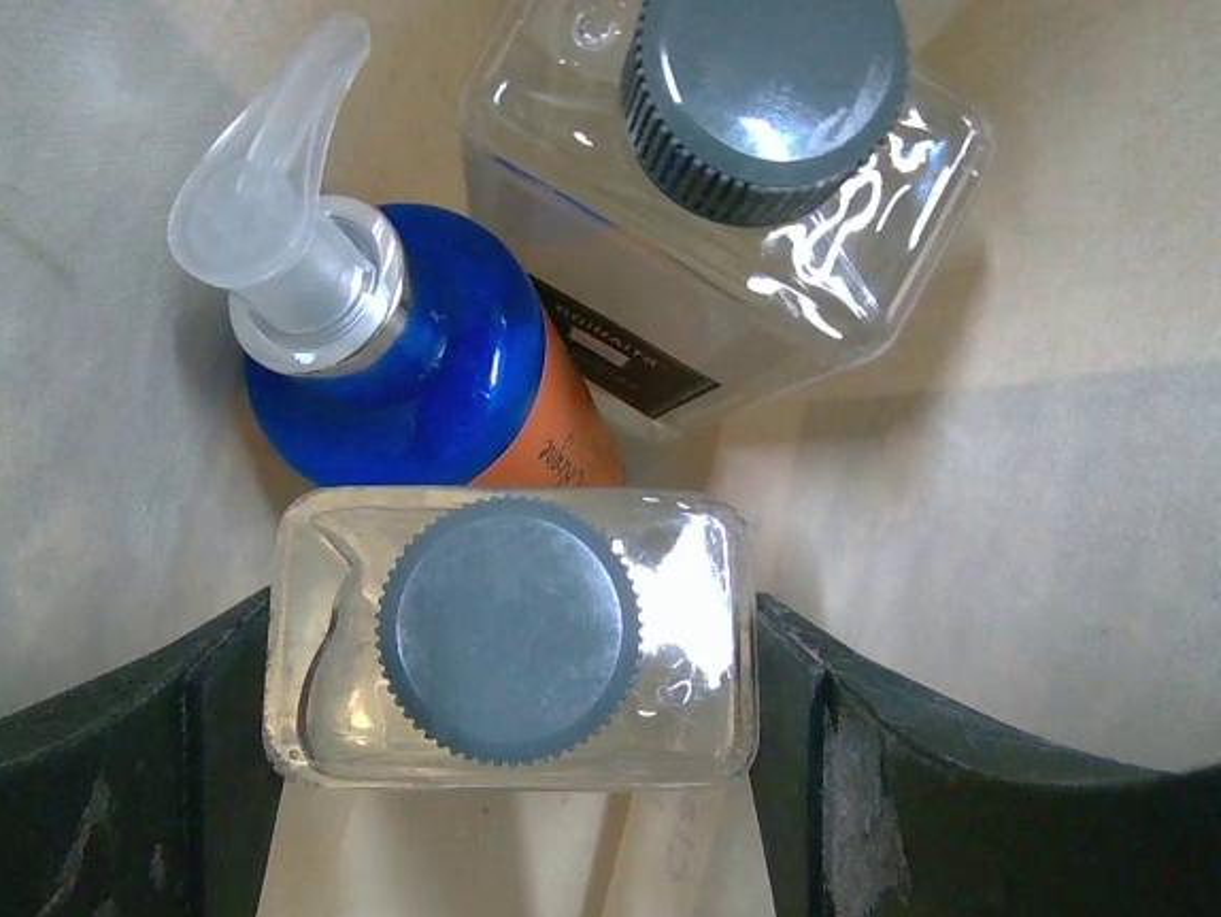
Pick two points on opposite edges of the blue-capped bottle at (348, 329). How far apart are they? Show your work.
Physical size ≈ 4.9 cm
Endpoints: (249, 393), (494, 238)
Size in the image = √((494 - 249)² + (393 - 238)²) = 290 px
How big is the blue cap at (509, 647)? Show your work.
Physical size ≈ 3.0 cm
Endpoints: (509, 498), (509, 762)
Size in the image = 762 - 498 = 264 px
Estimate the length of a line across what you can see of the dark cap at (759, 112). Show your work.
Physical size ≈ 3.4 cm
Endpoints: (624, 112), (896, 112)
Size in the image = 896 - 624 = 272 px
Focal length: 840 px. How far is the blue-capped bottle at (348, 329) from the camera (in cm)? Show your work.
Distance = focal length × physical size / size in the image = 840 × 4.9 / 290 = 14.2 cm
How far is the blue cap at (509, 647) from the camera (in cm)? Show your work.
Distance = focal length × physical size / size in the image = 840 × 3.0 / 264 = 9.5 cm
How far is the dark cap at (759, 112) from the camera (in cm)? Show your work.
Distance = focal length × physical size / size in the image = 840 × 3.4 / 272 = 10.5 cm
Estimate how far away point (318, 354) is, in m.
0.121
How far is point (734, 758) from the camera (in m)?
0.110
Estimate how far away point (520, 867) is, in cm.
27.7
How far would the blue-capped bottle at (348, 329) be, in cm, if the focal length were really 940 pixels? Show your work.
Distance = focal length × physical size / size in the image = 940 × 4.9 / 290 = 15.9 cm
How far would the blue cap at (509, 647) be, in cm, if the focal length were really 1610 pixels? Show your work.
Distance = focal length × physical size / size in the image = 1610 × 3.0 / 264 = 18.3 cm
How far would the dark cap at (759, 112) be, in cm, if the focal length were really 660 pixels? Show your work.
Distance = focal length × physical size / size in the image = 660 × 3.4 / 272 = 8.2 cm
